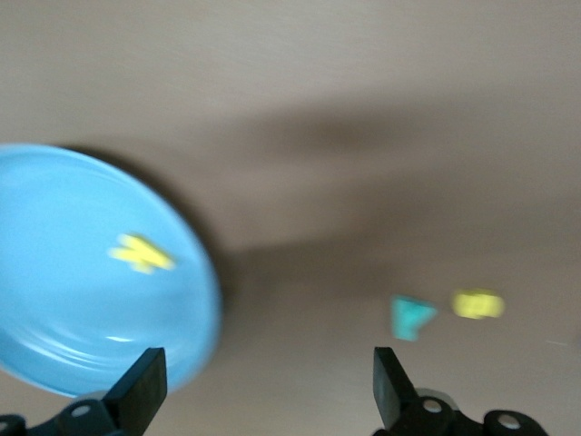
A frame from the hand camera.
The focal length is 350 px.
How much left-right adjustment before the fingers are lined up with the blue plate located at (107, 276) in cm? No need to be exact. Tell me briefly.
12 cm to the left, more or less.

Determine the axial distance between the fingertips and the blue plate. (in cm) No need to be exact. Tell me briefly.
Around 9 cm forward.

